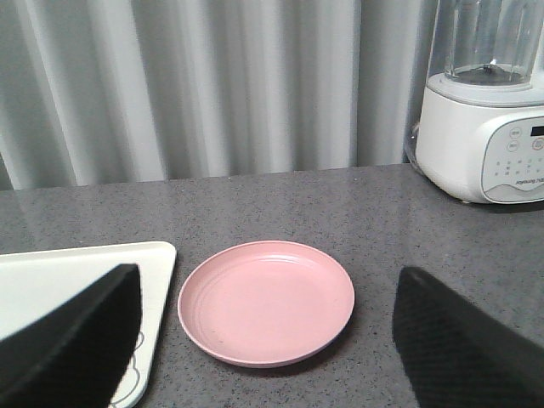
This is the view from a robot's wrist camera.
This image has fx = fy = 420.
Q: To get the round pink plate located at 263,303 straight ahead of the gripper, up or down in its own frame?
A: The gripper should go down.
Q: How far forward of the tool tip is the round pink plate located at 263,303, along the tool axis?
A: That'd be 30.7 cm.
